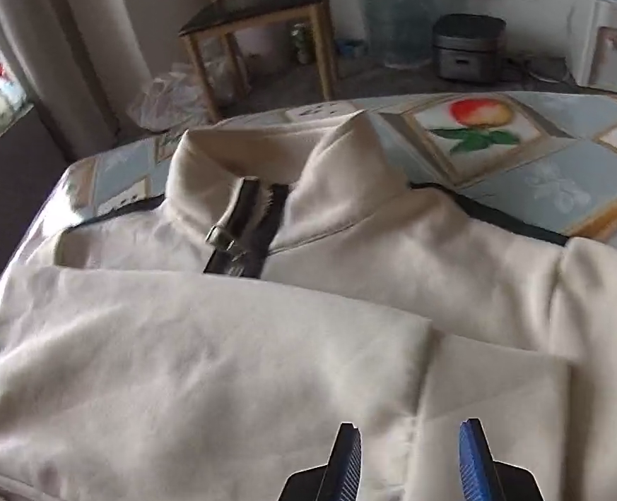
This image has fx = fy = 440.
Q: If you measured straight from the spot at pixel (402, 309) to the spot at pixel (328, 242) with a ruler, what would you get, in m?
A: 0.064
Q: distance camera the spot at pixel (328, 242)
Report lengths in m.
A: 0.260
Q: What's the depth to the spot at pixel (425, 165), in m?
A: 0.328
Q: is the spot at pixel (315, 111) behind the spot at pixel (169, 198) depth-wise
A: Yes.
